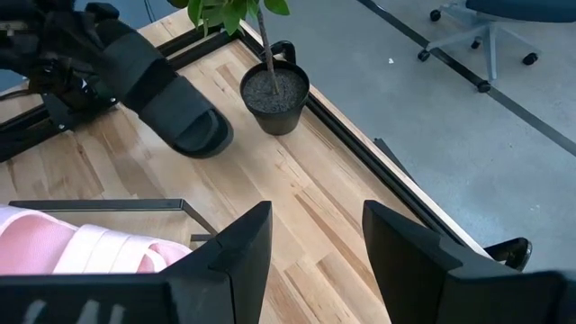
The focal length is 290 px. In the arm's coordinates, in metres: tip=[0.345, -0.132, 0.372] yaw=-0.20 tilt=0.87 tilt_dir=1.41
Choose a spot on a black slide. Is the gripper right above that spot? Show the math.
Black slide: at (157, 93)
Going straight down, the gripper lands at: (312, 298)
Gap right in the image ≈ -0.212 m
Gap up in the image ≈ 0.247 m
Image right, in the arm's axes = (cos(yaw), sin(yaw)) = (cos(-0.20), sin(-0.20)) = (0.980, -0.199)
Image up, in the arm's axes = (-sin(yaw), cos(yaw)) = (0.199, 0.980)
Move = gap right * image right + gap up * image up = -0.212 * (0.980, -0.199) + 0.247 * (0.199, 0.980) = (-0.159, 0.284) m
Goal = tip + move = (0.345, -0.132) + (-0.159, 0.284) = (0.186, 0.152) m
Length of the move = sqrt((-0.159)^2 + 0.284^2) = 0.325 m
Lined up (within 0.02 m)? 0.325 >= 0.02, so no
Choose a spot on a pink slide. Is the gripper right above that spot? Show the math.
Pink slide: at (47, 247)
Going straight down, the gripper lands at: (312, 298)
Gap right in the image ≈ -0.260 m
Gap up in the image ≈ 0.028 m
Image right, in the arm's axes = (cos(yaw), sin(yaw)) = (cos(-0.20), sin(-0.20)) = (0.980, -0.199)
Image up, in the arm's axes = (-sin(yaw), cos(yaw)) = (0.199, 0.980)
Move = gap right * image right + gap up * image up = -0.260 * (0.980, -0.199) + 0.028 * (0.199, 0.980) = (-0.249, 0.079) m
Goal = tip + move = (0.345, -0.132) + (-0.249, 0.079) = (0.096, -0.053) m
Length of the move = sqrt((-0.249)^2 + 0.079^2) = 0.261 m
Lined up (within 0.02 m)? 0.261 >= 0.02, so no
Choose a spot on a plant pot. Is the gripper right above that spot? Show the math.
Plant pot: at (276, 121)
Going straight down, the gripper lands at: (312, 298)
Gap right in the image ≈ -0.055 m
Gap up in the image ≈ 0.278 m
Image right, in the arm's axes = (cos(yaw), sin(yaw)) = (cos(-0.20), sin(-0.20)) = (0.980, -0.199)
Image up, in the arm's axes = (-sin(yaw), cos(yaw)) = (0.199, 0.980)
Move = gap right * image right + gap up * image up = -0.055 * (0.980, -0.199) + 0.278 * (0.199, 0.980) = (0.001, 0.283) m
Goal = tip + move = (0.345, -0.132) + (0.001, 0.283) = (0.346, 0.151) m
Length of the move = sqrt(0.001^2 + 0.283^2) = 0.283 m
Lined up (within 0.02 m)? 0.283 >= 0.02, so no
